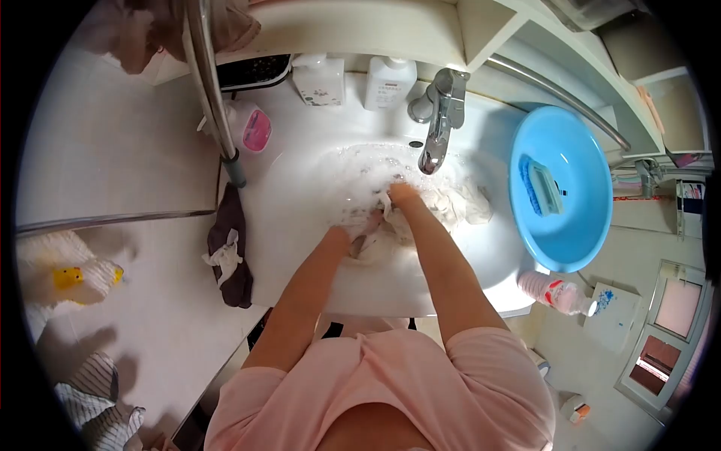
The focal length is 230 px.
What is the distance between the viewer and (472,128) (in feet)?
1.432

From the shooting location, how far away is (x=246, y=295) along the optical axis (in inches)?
16.34

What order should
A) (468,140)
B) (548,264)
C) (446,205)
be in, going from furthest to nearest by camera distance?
1. (446,205)
2. (468,140)
3. (548,264)

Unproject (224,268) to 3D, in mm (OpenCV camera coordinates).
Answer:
(-279, 78, 382)

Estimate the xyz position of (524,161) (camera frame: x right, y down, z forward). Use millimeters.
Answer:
(363, -156, 427)

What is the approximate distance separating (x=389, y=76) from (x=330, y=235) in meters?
0.305

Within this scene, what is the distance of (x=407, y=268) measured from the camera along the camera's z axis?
502mm

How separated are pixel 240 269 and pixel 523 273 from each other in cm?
64.0

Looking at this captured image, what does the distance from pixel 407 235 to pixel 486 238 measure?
220mm

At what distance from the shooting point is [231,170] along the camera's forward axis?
1.048ft

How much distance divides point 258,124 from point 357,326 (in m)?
0.518

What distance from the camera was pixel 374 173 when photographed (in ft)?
1.601

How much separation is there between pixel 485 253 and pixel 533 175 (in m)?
0.237

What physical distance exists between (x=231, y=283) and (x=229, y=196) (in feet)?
0.579

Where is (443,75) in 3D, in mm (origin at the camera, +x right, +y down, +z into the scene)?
(101, -207, 248)

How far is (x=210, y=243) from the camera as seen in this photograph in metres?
0.394

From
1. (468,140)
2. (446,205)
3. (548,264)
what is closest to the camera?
(548,264)

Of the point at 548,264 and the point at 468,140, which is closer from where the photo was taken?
the point at 548,264

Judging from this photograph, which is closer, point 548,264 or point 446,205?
point 548,264

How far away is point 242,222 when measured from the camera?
403mm

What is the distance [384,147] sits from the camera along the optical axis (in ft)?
1.563

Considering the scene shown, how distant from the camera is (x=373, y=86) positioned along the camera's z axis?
11.90 inches
